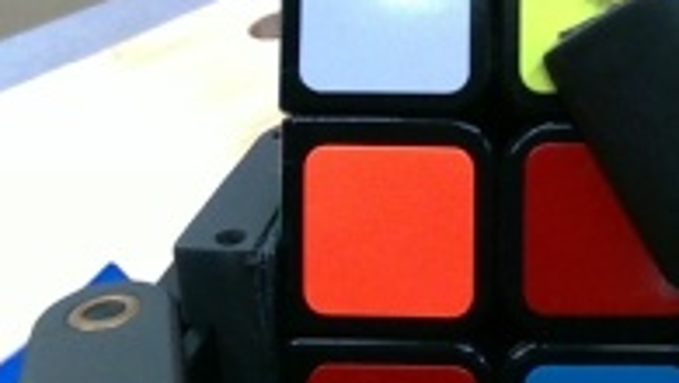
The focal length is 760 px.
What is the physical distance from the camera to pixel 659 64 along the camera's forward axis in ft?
0.23

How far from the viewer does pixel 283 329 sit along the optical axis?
0.08 m

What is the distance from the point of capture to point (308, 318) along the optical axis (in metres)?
0.08

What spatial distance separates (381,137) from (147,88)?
40.0 centimetres

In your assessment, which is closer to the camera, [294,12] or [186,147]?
[294,12]

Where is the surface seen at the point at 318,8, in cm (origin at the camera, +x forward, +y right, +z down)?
(7.1, -0.2, -1.7)

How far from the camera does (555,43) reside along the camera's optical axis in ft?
0.22

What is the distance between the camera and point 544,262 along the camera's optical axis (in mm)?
70

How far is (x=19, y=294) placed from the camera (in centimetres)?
32.0

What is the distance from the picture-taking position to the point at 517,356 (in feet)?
0.23

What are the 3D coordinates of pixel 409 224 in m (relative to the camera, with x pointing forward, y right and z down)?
(0.072, 0.007, 0.003)

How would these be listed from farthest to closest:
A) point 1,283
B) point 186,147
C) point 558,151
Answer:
point 186,147
point 1,283
point 558,151

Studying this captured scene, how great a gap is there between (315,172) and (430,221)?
0.01 m

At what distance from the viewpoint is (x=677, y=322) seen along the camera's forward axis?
6.8 cm

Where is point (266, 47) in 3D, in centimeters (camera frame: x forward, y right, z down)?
(47.0, -4.2, -8.8)

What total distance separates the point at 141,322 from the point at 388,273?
23mm

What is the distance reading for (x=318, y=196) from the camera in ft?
0.24

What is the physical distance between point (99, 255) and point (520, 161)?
0.931 feet

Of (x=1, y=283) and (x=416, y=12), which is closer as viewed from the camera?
(x=416, y=12)

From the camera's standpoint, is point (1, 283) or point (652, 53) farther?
point (1, 283)

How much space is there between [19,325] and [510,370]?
26.8cm

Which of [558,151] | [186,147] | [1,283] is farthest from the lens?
[186,147]
